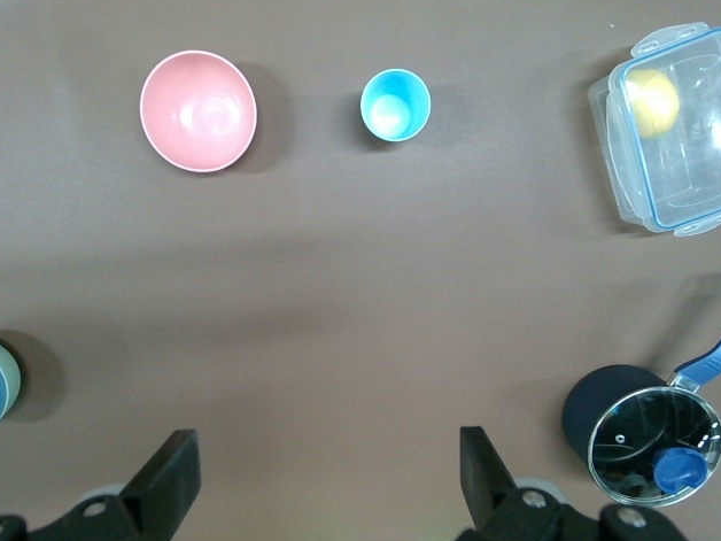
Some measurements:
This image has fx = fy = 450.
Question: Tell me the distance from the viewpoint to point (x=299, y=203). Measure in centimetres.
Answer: 58.2 cm

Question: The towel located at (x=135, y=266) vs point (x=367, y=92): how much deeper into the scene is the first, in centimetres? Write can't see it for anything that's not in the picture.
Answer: can't see it

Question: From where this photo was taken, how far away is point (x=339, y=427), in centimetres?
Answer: 64.5 cm

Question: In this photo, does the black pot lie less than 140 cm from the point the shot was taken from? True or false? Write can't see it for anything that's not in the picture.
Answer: True

